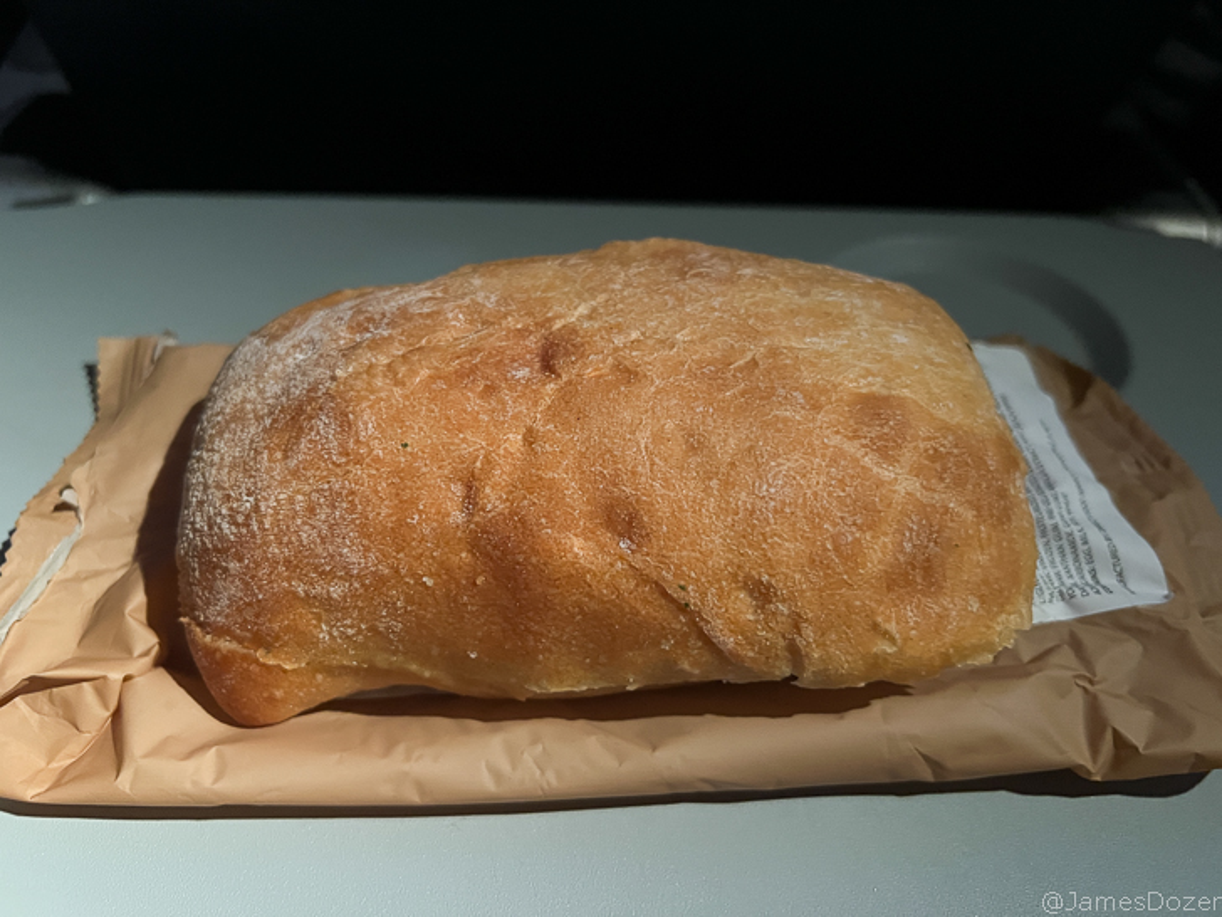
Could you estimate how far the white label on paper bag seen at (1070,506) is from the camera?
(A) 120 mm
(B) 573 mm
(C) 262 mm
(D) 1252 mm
(C)
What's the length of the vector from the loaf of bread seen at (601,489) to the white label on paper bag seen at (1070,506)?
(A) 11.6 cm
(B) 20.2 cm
(A)
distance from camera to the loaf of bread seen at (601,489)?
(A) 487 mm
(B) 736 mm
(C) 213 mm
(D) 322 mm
(C)
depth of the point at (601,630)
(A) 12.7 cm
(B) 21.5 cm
(B)
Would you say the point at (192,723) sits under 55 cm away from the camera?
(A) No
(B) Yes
(B)
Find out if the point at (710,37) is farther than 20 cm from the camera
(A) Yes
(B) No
(A)
